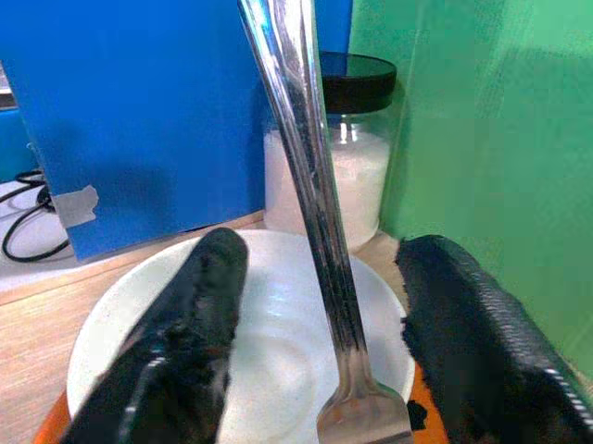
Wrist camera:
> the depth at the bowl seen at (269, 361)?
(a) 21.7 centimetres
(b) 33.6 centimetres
a
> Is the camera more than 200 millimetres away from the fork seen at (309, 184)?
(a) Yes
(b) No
b
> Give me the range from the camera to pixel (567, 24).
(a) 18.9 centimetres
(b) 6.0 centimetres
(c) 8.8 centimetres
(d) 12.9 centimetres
a
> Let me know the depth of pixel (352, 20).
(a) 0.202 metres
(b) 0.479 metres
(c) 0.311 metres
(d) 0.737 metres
c
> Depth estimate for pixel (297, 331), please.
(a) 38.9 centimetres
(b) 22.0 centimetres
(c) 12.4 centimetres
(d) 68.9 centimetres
b
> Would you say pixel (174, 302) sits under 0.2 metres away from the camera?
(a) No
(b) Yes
b
